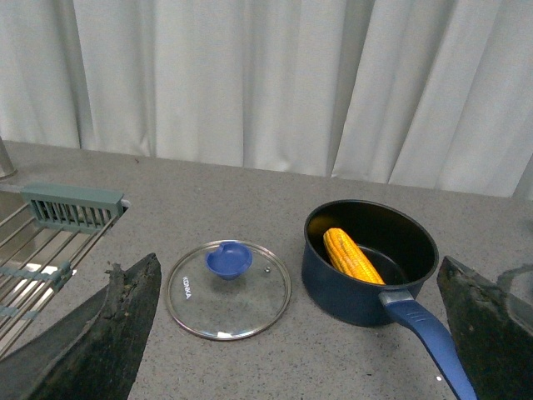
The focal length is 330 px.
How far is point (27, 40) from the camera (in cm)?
64.1
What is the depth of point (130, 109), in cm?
70.5
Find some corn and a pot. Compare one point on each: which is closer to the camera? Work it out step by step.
Corn: pixel (346, 257), depth ~ 43.2 cm
Pot: pixel (395, 242), depth ~ 49.1 cm
Compare the depths: 43.2 < 49.1
Answer: corn
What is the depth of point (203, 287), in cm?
45.1
